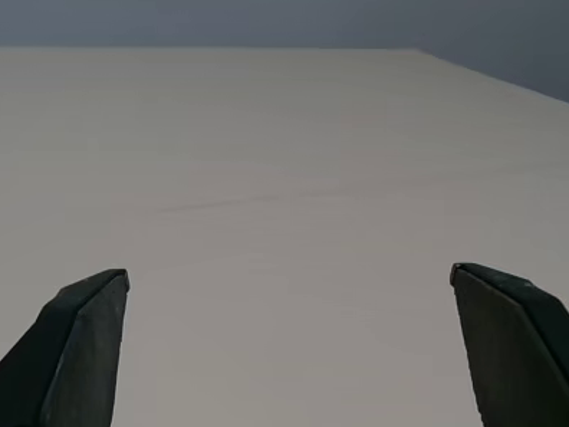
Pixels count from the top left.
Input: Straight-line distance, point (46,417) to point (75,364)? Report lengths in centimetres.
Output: 1.5cm.
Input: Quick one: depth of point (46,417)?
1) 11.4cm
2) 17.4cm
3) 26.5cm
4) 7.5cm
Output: 4)
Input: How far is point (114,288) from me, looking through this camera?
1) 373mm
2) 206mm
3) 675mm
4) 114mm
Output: 4)
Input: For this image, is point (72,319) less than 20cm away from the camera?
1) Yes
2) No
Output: 1)
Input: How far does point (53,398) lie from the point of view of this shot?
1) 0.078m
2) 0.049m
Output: 1)
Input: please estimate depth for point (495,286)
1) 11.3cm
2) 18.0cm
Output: 1)
